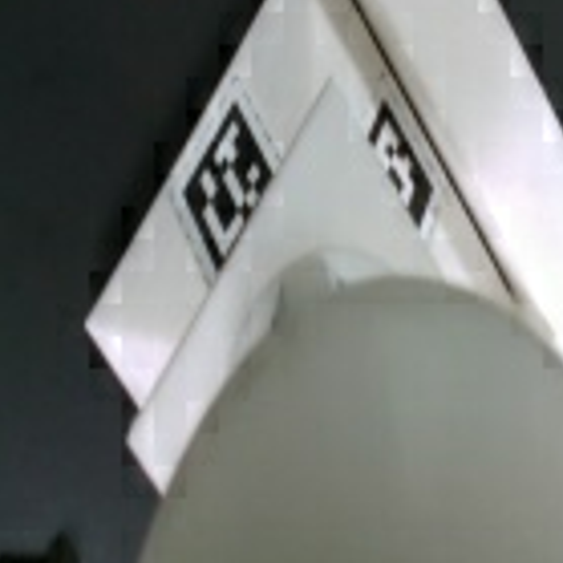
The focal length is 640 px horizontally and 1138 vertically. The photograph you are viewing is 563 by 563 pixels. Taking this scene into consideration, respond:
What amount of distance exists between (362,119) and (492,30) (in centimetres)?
3.4

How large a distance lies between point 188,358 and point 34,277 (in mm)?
80

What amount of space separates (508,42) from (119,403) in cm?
11.9

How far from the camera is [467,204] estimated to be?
0.170m

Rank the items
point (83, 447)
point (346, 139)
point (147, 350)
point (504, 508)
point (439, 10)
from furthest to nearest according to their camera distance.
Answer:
point (83, 447) → point (147, 350) → point (439, 10) → point (346, 139) → point (504, 508)

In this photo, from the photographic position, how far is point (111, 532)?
0.630ft

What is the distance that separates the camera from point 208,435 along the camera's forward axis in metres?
0.062

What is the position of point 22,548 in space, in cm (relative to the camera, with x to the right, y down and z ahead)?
(-7.4, 4.3, 19.1)

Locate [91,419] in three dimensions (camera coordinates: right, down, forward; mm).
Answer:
(-54, 22, 188)

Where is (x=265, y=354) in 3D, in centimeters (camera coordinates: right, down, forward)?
(-0.2, 0.4, 6.3)

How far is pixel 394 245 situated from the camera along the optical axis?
121mm

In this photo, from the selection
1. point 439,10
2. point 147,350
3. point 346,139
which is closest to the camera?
point 346,139

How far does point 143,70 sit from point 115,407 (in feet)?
0.179

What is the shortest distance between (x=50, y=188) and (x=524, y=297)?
5.05 inches

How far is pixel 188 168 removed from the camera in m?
0.169

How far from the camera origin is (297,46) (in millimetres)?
162

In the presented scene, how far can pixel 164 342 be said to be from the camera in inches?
6.52

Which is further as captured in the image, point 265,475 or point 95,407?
point 95,407

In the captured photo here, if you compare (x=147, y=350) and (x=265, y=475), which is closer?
(x=265, y=475)

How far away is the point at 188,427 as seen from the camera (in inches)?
4.84

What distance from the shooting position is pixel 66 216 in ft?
0.593

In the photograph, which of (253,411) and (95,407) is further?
(95,407)

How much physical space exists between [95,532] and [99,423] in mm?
19
